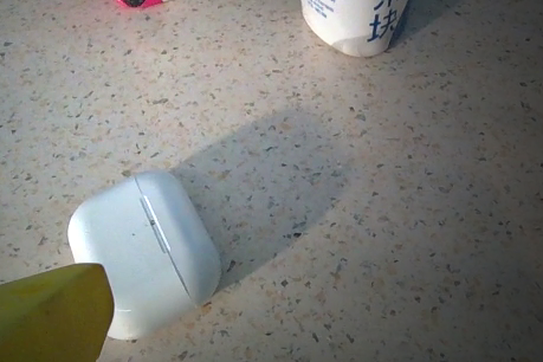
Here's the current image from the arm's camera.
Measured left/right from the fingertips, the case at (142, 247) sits 0.067 meters left.
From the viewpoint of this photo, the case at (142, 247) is 0.159 meters away.
